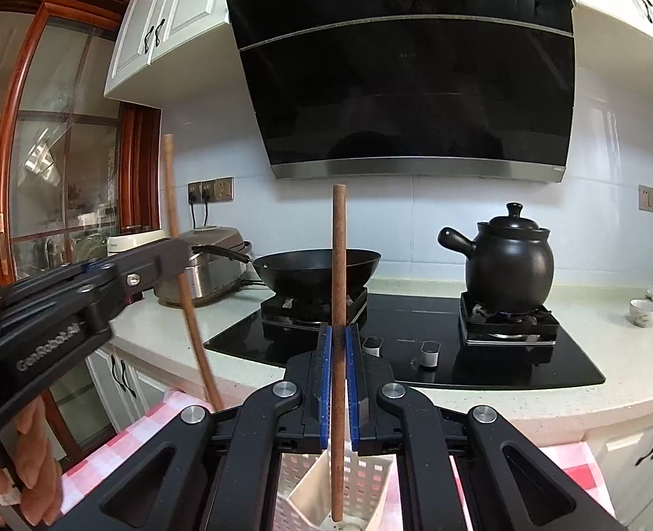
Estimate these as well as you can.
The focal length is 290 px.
pixel [362, 30] observed depth (centimetres): 53
pixel [519, 130] distance from viewpoint (centimetres): 58
range pixel [300, 219] to pixel [367, 259] (centimetres): 36
pixel [367, 259] distance from lens (centimetres): 75
pixel [160, 350] depth estimate (centimetres): 54
